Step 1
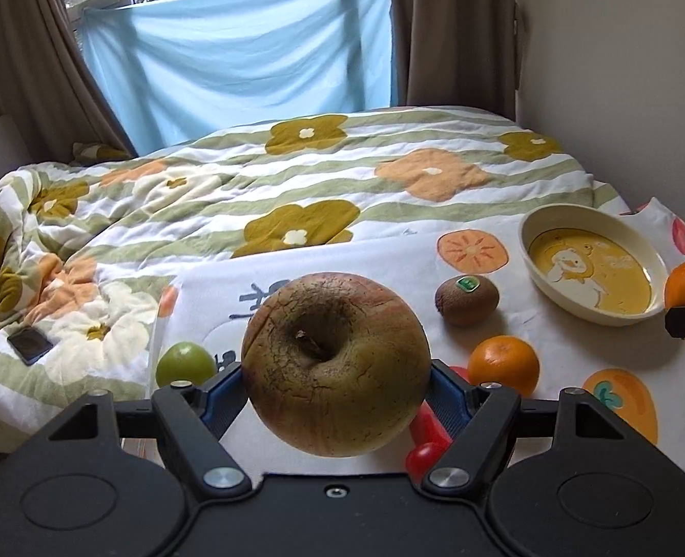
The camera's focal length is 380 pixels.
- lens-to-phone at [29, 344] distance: 601 mm
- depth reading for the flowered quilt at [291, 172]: 1017 mm
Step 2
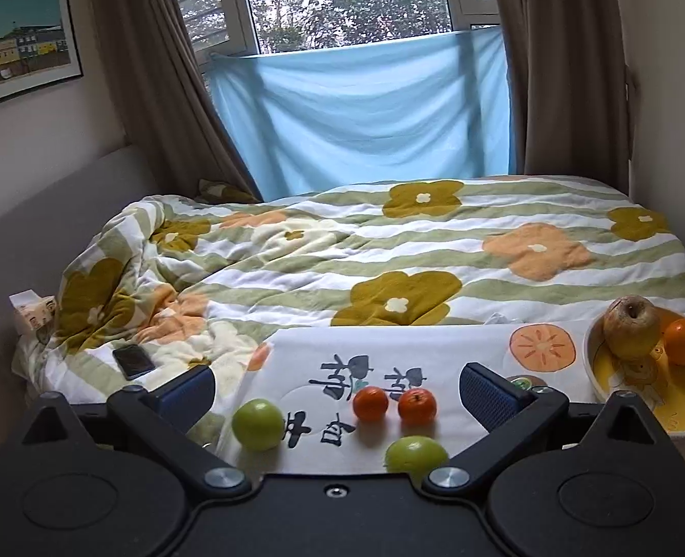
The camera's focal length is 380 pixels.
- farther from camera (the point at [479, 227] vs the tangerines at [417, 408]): The point at [479, 227]
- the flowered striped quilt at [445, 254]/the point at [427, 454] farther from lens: The flowered striped quilt at [445, 254]
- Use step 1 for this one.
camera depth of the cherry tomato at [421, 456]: 231 mm
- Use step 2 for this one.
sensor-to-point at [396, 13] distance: 1317 mm
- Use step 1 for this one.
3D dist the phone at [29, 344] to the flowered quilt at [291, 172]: 796 mm
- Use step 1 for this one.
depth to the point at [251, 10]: 1233 mm
